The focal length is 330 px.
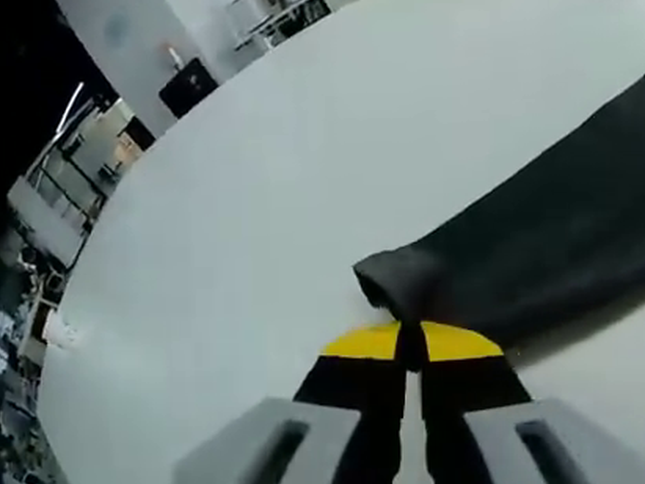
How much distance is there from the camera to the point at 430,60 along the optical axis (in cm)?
30.7

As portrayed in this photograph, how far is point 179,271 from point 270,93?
367 millimetres

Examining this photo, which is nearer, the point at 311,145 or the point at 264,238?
the point at 264,238

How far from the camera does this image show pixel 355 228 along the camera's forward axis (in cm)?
23.1

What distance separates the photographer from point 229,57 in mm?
2198

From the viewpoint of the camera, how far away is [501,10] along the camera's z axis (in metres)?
0.291

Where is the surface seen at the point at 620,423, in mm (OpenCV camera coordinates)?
(105, 81, 76)

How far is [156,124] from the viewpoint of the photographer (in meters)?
2.426

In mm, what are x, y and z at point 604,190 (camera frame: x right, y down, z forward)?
(138, -20, 119)

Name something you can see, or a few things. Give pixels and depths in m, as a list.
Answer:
- dark sleeve [597, 214]: 0.117 m
- white desk [283, 161]: 0.362 m

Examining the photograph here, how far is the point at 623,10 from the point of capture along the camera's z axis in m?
0.165

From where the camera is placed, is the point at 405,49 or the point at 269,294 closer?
the point at 269,294

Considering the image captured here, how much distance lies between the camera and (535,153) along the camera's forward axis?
0.166 meters

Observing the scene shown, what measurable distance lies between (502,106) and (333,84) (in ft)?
0.892

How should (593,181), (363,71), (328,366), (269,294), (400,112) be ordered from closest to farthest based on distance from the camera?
1. (328,366)
2. (593,181)
3. (269,294)
4. (400,112)
5. (363,71)

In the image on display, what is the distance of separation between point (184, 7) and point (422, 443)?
2679mm

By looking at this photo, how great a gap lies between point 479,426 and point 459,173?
0.574ft

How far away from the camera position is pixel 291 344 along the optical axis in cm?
20.9
